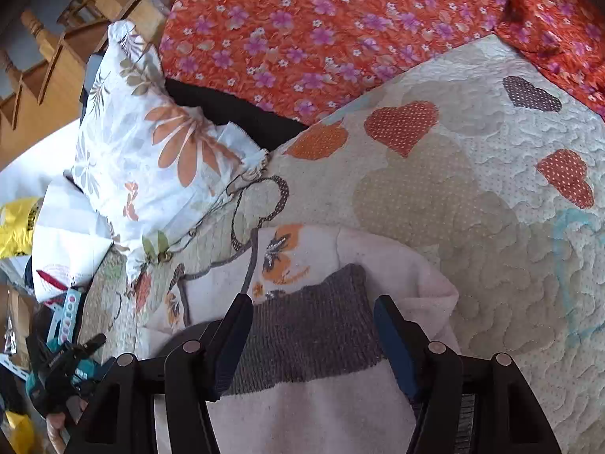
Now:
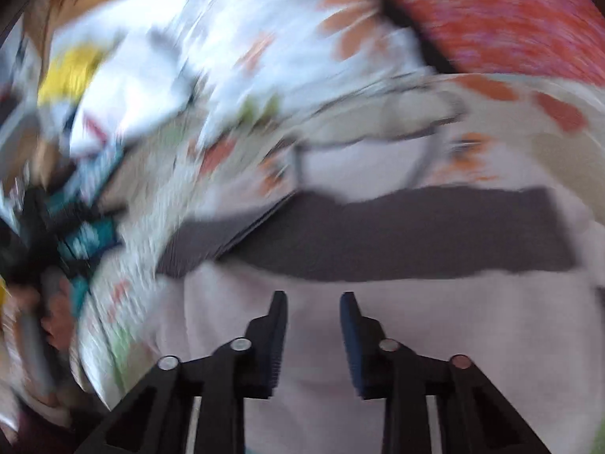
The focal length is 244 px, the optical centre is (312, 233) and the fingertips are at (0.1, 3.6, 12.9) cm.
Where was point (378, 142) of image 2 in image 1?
[222, 264]
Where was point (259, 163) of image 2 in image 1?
[166, 296]
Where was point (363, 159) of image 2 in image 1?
[216, 283]
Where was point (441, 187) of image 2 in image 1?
[256, 303]
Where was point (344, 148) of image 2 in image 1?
[206, 275]
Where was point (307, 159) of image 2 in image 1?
[188, 291]
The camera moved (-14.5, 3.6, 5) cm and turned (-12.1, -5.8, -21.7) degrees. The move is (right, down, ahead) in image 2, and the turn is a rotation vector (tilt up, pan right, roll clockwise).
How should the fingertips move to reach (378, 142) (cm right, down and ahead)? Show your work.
Same point in image 1: (222, 264)
Lens distortion: too large to triangulate
Depth by eye: about 24.6 cm
Right of the camera: about 7.1 cm
Down from the camera: about -9.9 cm
Offset = (right, down, depth) - fingertips = (7.1, -9.9, 24.6) - (0.1, 3.6, 12.9) = (7.0, -13.5, 11.7) cm
Between the fingers? no
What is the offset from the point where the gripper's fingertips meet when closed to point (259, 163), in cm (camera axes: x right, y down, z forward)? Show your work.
Same point in image 1: (166, 296)
Lens distortion: too large to triangulate
Depth by eye: about 33.3 cm
Right of the camera: about -7.6 cm
Down from the camera: about -9.9 cm
Offset = (right, down, depth) - fingertips = (-7.6, -9.9, 33.3) - (0.1, 3.6, 12.9) = (-7.7, -13.5, 20.4) cm
Between the fingers? no
